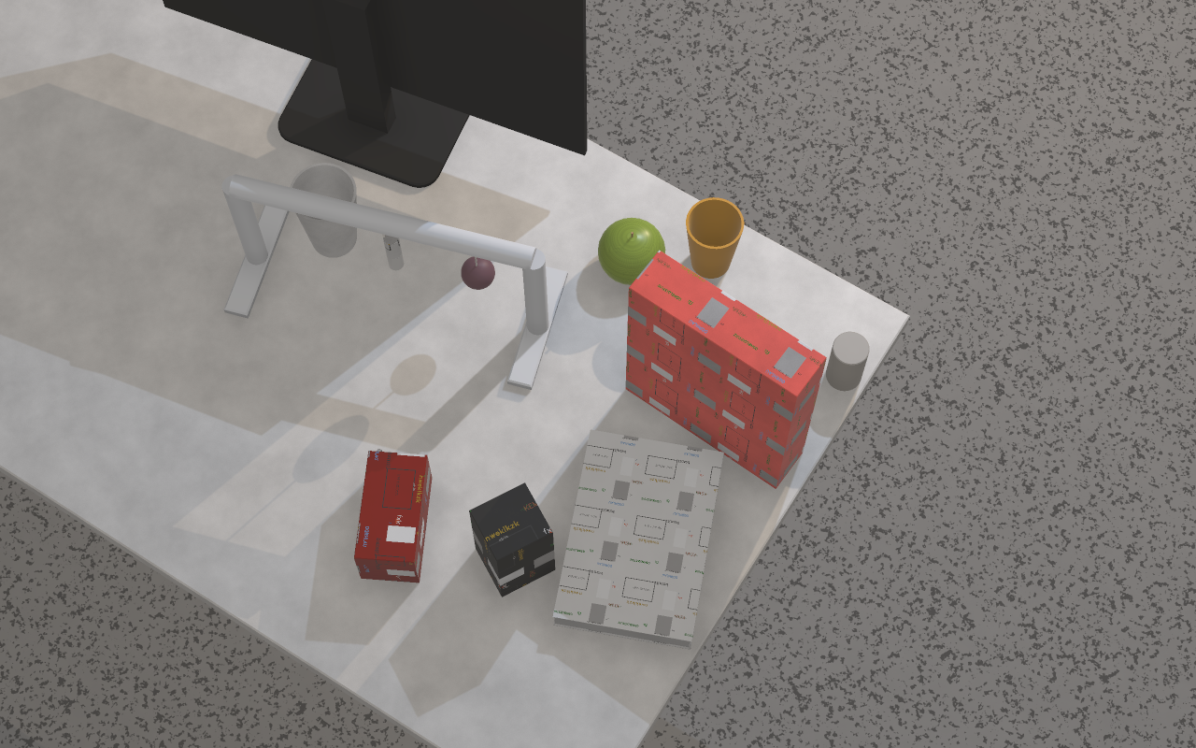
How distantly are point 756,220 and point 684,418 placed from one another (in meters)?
1.01

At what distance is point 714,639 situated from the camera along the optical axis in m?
2.97

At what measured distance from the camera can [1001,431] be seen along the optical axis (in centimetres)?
311.1

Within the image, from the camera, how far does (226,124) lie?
2516mm

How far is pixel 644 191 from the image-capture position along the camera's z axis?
2476 millimetres

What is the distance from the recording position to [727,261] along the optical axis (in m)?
2.39

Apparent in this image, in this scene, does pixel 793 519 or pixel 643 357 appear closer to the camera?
pixel 643 357

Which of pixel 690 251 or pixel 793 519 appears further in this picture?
pixel 793 519

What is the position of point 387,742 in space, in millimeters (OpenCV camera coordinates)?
(-310, 541, 2910)

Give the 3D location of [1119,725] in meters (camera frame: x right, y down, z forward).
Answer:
(0.769, 0.517, 2.920)

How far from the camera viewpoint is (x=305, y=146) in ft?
8.19

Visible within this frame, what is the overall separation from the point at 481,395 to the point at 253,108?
0.50 m

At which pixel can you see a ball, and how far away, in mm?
[477,273], 2284 mm

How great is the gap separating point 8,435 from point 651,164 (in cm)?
131.5

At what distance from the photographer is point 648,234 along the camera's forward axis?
7.779ft

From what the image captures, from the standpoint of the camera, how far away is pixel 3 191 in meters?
2.48

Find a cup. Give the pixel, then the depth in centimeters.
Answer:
[334,187], 232.9 centimeters

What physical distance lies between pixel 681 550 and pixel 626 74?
1.33 metres

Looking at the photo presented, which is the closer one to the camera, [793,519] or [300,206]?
[300,206]
